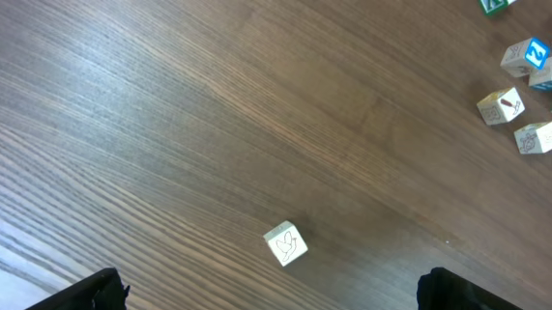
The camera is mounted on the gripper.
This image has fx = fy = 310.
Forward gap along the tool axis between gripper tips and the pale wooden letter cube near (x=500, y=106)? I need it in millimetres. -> 284
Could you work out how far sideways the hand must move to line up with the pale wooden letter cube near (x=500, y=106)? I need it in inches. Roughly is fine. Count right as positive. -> 10
